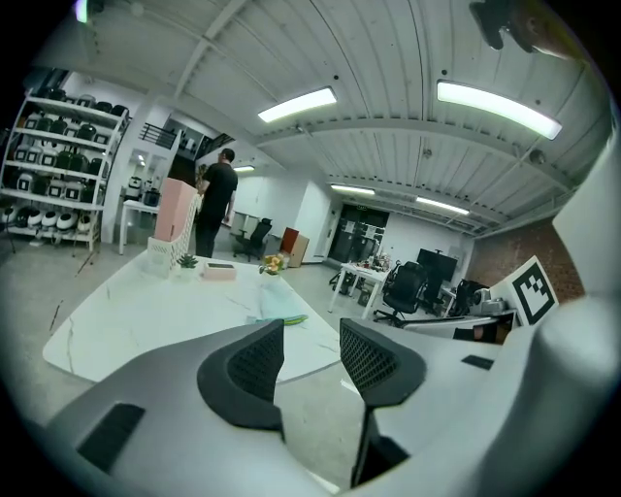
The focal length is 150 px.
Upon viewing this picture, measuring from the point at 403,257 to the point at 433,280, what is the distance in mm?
1102

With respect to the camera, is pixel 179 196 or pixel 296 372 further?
pixel 179 196

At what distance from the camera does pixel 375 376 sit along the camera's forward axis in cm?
6.8

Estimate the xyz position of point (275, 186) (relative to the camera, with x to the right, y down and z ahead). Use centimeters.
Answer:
(-107.7, -182.1, 411.5)

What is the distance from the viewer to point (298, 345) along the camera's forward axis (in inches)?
13.17

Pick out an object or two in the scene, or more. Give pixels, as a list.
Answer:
- person (215,204)

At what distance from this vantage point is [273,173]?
13.821 feet

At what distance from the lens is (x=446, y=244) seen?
11.299 feet

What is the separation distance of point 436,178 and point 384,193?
166.3 centimetres

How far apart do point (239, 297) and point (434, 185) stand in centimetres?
387.0

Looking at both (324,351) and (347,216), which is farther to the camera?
(347,216)

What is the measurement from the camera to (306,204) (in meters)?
3.79

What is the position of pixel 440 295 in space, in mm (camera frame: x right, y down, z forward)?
(3612, 1342, 3225)

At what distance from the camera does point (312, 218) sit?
13.727ft

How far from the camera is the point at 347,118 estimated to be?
1.78m

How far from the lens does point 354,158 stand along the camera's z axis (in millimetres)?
2830

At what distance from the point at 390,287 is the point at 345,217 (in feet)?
10.56

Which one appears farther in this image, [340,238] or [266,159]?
[340,238]
